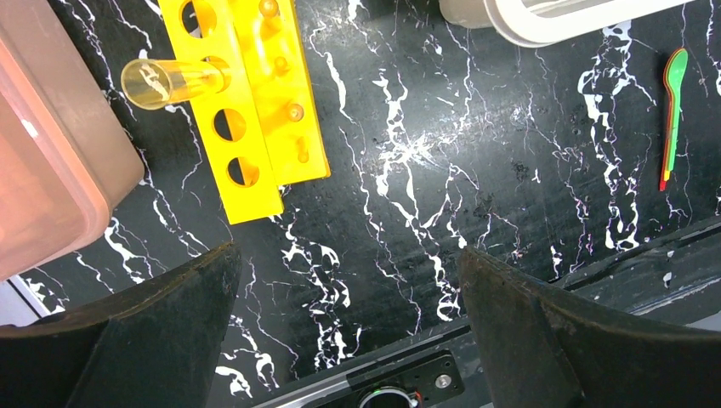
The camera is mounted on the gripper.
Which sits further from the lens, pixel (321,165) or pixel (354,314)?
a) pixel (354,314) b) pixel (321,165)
a
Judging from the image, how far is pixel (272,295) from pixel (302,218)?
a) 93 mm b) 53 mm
a
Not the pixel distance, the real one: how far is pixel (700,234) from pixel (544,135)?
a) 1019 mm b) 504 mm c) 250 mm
c
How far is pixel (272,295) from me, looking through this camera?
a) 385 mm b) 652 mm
a
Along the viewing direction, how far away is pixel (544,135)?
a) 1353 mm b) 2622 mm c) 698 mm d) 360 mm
d
